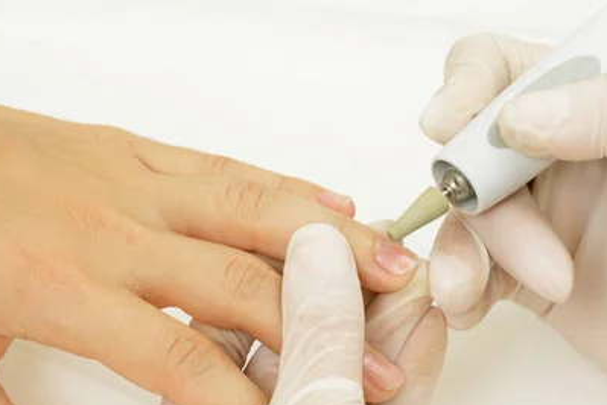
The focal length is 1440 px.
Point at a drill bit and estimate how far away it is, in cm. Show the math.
Location: (432, 204)
Edge pixels: (388, 238), (466, 178)
Size in the image = √((466 - 388)² + (238 - 178)²) = 98 px
Real size ≈ 2.4 cm
Depth = focal length · real size / size in the image = 1440 · 2.4 / 98 = 35.3 cm
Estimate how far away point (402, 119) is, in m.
0.482
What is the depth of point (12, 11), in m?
0.518
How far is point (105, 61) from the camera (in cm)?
50.2
